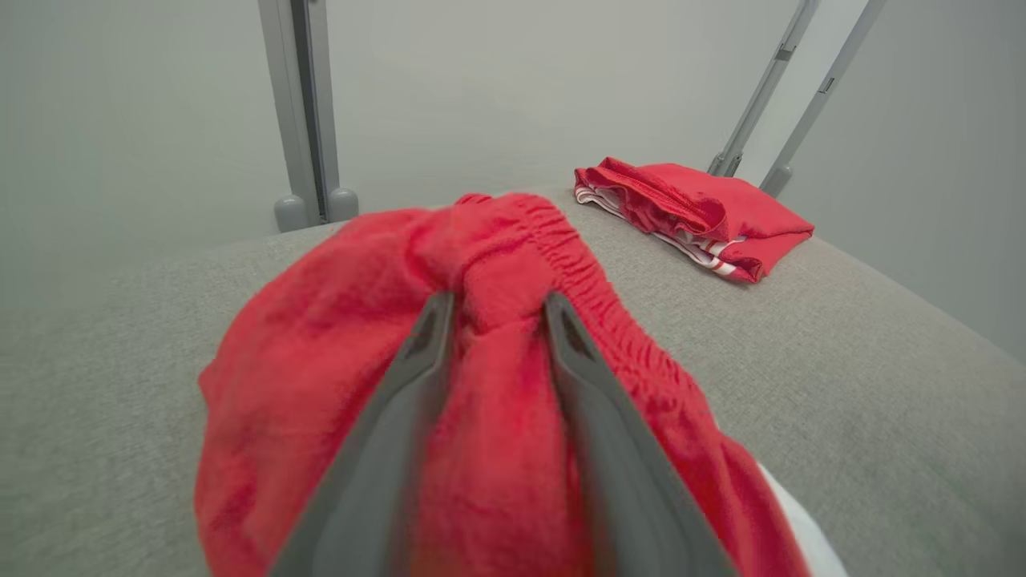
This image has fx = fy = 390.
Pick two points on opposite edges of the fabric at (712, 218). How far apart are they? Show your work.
True size ~ 18.6 cm
Opposite edges: (603, 161), (783, 255)
Size in pixels = sqrt((783 - 603)**2 + (255 - 161)**2) = 203 px
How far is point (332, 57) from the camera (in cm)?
44.7
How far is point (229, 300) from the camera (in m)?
0.219
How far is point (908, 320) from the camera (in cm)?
33.3
